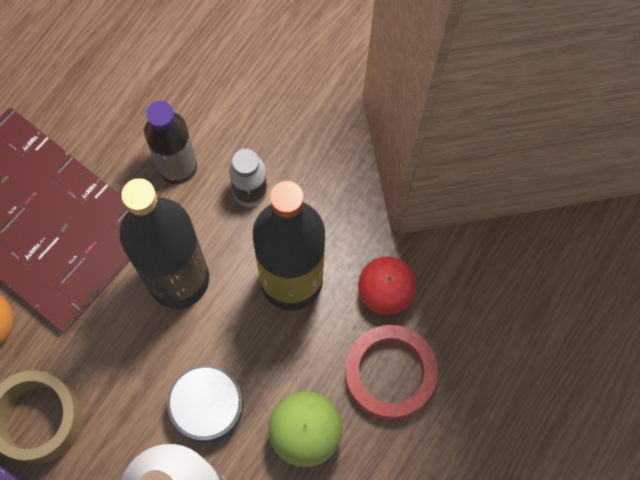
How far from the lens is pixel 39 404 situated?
116.5 centimetres

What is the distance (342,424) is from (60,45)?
0.609 metres

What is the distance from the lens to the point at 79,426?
3.766ft

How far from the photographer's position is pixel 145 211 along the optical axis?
93.0cm

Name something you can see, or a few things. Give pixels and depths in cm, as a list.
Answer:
- bottle (248, 178): 116.3 cm

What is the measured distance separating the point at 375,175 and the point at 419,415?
11.91 inches

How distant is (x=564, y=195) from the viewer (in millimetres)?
1204

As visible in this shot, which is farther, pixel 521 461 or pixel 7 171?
pixel 7 171

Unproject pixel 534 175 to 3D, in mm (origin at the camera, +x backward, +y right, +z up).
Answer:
(-1111, 238, 72)

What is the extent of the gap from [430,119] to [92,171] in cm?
51.9

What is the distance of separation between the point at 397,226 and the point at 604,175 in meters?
0.249

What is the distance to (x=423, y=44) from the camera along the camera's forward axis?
2.755ft

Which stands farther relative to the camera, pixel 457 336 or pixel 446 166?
pixel 457 336

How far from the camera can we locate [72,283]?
119.3 cm

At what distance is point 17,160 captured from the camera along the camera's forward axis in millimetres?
1239

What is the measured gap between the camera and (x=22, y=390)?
3.797 feet

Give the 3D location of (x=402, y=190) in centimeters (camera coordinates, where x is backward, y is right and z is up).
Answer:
(-108.9, 9.0, 5.4)

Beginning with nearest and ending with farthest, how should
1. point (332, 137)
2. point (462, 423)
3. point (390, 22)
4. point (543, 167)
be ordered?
point (390, 22)
point (543, 167)
point (462, 423)
point (332, 137)
